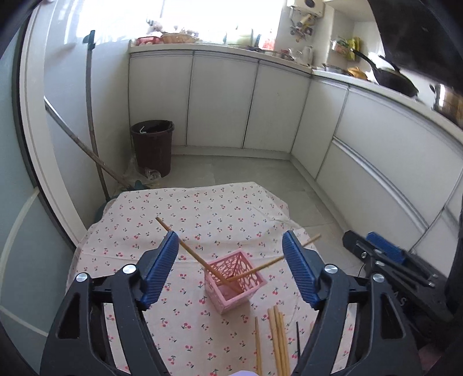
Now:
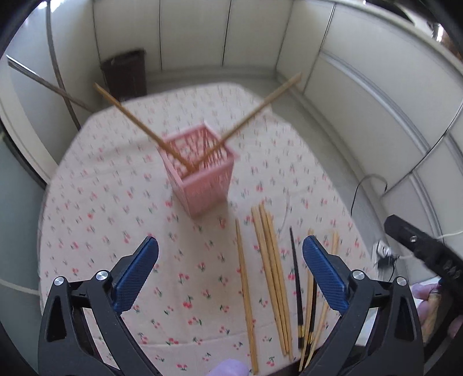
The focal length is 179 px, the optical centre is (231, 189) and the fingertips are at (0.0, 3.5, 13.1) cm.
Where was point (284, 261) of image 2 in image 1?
[290, 345]
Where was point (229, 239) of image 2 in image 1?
[249, 331]
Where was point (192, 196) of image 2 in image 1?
[228, 306]
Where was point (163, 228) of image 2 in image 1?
[197, 319]
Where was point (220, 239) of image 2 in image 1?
[242, 331]
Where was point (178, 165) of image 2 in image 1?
[216, 279]
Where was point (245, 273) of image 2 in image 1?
[260, 354]
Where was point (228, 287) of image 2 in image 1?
[246, 364]
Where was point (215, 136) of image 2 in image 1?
[248, 262]
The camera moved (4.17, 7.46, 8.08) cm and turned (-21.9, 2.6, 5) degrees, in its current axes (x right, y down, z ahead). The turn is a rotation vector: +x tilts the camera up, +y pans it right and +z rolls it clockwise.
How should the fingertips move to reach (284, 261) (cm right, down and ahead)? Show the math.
Same point in image 1: (290, 345)
Lens distortion: too large to triangulate
Estimated depth ≈ 24.6 cm
Right of the camera ≈ 8.1 cm
Down from the camera ≈ 10.8 cm
Offset = (right, down, depth) - fingertips = (8.1, 10.8, 24.6) - (0.0, 3.5, 13.1) = (8.1, 7.3, 11.5) cm
Between the fingers? no
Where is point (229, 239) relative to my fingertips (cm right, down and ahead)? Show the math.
Same point in image 1: (249, 331)
Lens distortion: too large to triangulate
Estimated depth ≈ 25.4 cm
Right of the camera ≈ -0.3 cm
Down from the camera ≈ 7.4 cm
Offset = (right, down, depth) - fingertips = (-0.3, 7.4, 25.4) - (0.0, 3.5, 13.1) = (-0.3, 3.9, 12.3) cm
Between the fingers? no
